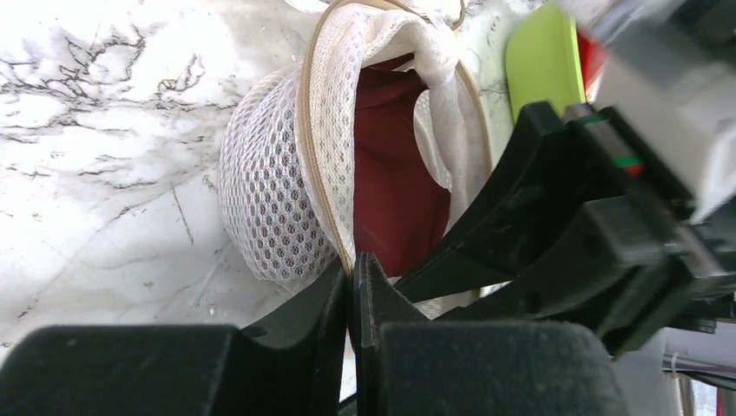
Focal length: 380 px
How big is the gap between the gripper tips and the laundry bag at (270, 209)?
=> 3.7 cm.
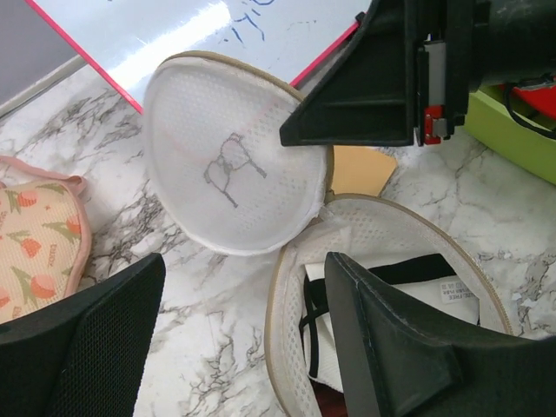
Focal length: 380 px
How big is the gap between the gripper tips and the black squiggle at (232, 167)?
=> 13.3 cm.
